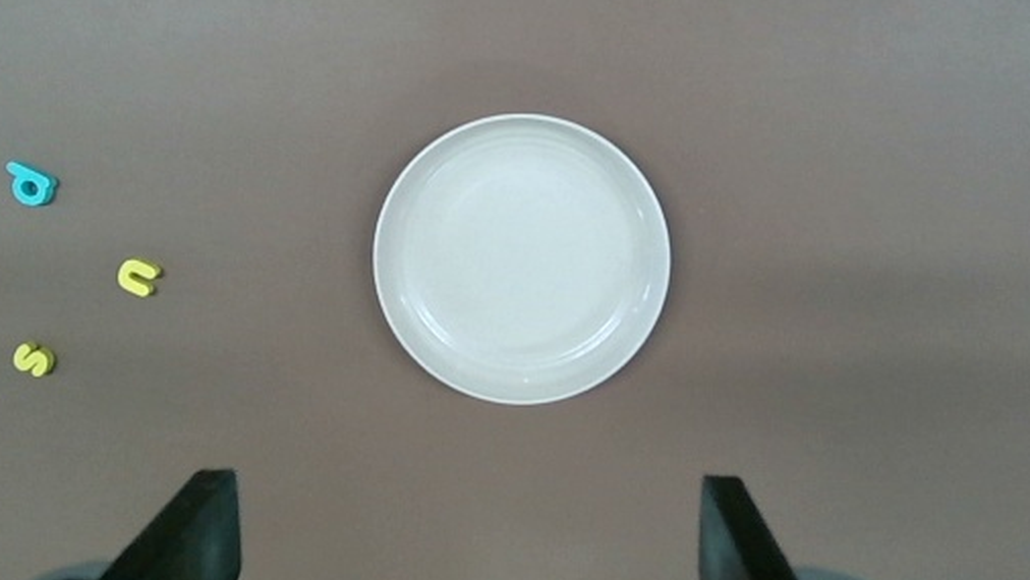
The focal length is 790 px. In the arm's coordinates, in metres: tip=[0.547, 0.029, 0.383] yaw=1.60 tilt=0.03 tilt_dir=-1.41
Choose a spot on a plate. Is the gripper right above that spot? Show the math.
Plate: pixel (520, 239)
Where the gripper would land: (522, 227)
Offset right in the picture ≈ -0.001 m
Offset up in the picture ≈ -0.008 m
Picture right, in the arm's axes = (cos(yaw), sin(yaw)) = (cos(1.60), sin(1.60)) = (-0.029, 1.000)
Picture up, in the arm's axes = (-sin(yaw), cos(yaw)) = (-1.000, -0.029)
Move = offset right × picture right + offset up × picture up = -0.001 × (-0.029, 1.000) + (-0.008) × (-1.000, -0.029) = (0.008, -0.001) m
Goal = tip + move = (0.547, 0.029) + (0.008, -0.001) = (0.555, 0.028) m
Length of the move = √(0.008² + (-0.001)²) = 0.008 m
Lined up (within 0.02 m)? 0.008 < 0.02, so yes
